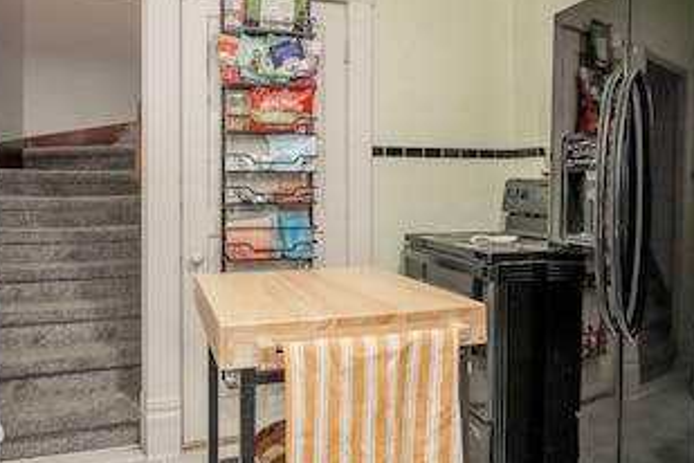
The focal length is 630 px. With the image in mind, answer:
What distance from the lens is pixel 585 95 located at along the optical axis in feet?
6.96

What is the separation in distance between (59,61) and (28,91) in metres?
0.33

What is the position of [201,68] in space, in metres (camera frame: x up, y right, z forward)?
(0.74, -0.65, 2.80)

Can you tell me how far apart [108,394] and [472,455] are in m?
1.85

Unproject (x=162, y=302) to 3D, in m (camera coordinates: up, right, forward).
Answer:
(-0.30, -0.80, 2.82)

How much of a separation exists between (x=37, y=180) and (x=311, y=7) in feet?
8.71

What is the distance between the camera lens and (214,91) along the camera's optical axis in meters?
2.83

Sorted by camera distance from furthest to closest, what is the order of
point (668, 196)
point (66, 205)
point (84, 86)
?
point (84, 86) → point (66, 205) → point (668, 196)

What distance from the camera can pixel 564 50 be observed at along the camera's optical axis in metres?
2.24

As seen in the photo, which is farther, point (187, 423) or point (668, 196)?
point (187, 423)

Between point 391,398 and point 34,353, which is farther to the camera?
point 34,353

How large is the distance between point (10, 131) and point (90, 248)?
1579 mm

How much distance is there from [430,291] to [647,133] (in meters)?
0.87

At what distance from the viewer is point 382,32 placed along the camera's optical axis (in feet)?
10.1

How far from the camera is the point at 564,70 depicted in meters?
2.24

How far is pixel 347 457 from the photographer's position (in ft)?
3.88

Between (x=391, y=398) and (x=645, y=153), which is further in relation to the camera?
(x=645, y=153)

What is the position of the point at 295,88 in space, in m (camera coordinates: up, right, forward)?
(0.66, -0.23, 2.84)

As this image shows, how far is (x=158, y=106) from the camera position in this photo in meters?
2.76

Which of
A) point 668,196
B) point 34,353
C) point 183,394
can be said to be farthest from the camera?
point 34,353

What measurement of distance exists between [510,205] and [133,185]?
9.34ft

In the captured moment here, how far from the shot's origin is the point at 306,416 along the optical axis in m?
1.14

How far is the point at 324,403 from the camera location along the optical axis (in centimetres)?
114
